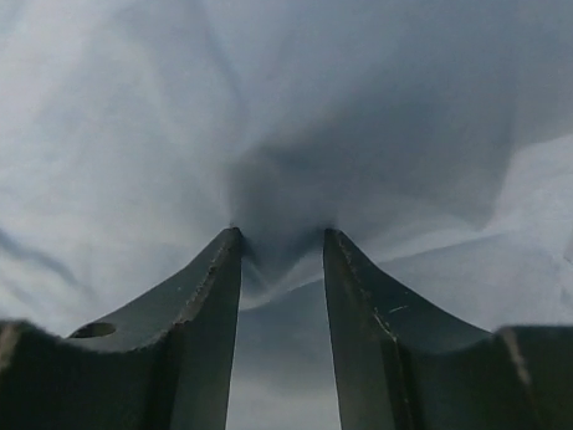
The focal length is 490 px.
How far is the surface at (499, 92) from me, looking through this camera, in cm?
15.7
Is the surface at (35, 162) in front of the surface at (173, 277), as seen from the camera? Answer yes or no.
no
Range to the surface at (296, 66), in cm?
15.1
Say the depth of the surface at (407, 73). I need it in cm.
15.5
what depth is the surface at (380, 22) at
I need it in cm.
15.2
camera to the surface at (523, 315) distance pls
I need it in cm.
16.3
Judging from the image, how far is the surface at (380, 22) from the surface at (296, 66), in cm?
3.1
